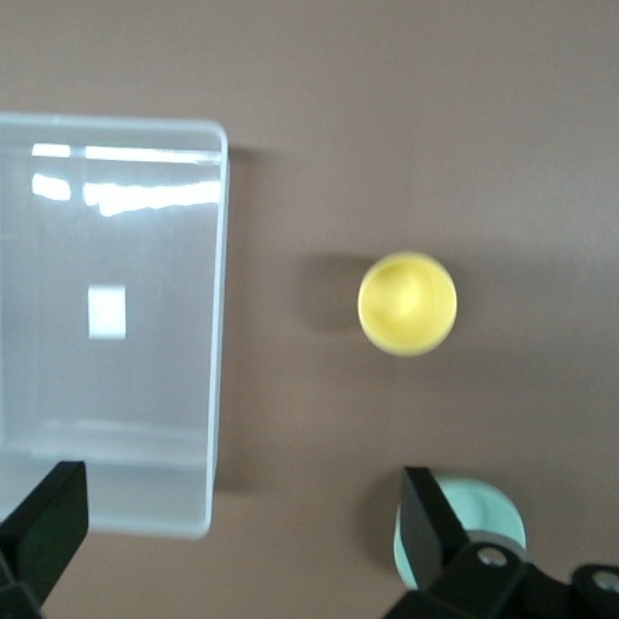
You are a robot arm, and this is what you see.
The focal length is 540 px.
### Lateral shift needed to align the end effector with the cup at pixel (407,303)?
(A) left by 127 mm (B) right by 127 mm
(B)

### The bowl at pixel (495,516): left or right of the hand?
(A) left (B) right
(B)

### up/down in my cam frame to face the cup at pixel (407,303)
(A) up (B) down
(A)

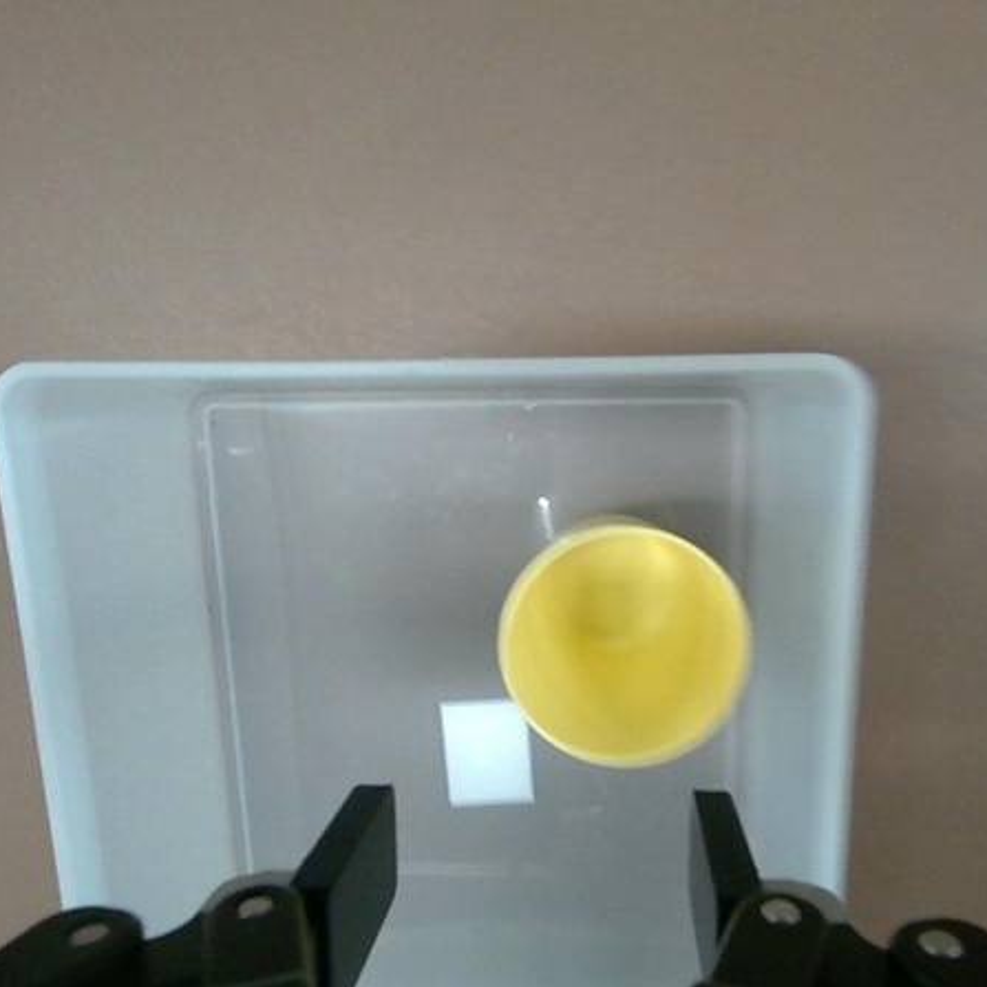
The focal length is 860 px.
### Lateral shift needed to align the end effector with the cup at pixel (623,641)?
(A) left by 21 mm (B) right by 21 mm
(B)

